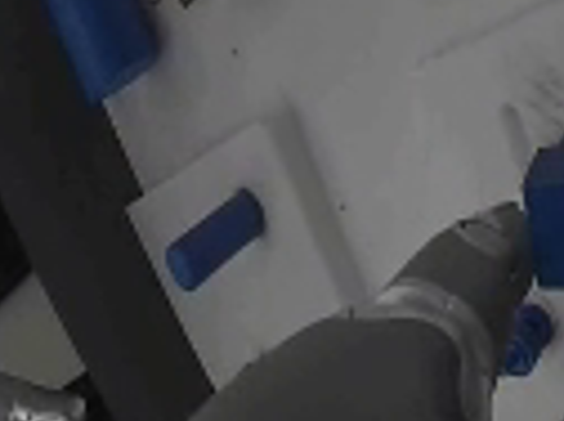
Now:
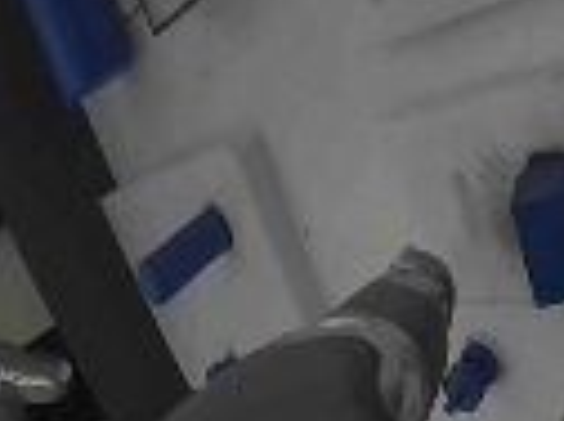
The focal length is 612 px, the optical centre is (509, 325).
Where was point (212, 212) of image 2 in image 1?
[243, 195]
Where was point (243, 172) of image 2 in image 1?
[276, 147]
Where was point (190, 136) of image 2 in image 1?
[219, 124]
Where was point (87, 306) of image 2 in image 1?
[106, 332]
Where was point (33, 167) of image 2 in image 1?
[57, 194]
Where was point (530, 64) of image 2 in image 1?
out of view
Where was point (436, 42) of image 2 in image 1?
out of view
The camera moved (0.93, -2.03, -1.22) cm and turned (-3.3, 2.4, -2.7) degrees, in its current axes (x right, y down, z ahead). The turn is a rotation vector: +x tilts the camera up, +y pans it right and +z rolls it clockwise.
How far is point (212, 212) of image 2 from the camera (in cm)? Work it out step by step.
In image 1: (243, 195)
Lens distortion: too large to triangulate
Depth ~ 21.5 cm
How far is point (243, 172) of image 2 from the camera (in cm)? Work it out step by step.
In image 1: (276, 147)
Lens distortion: too large to triangulate
Depth ~ 20.0 cm
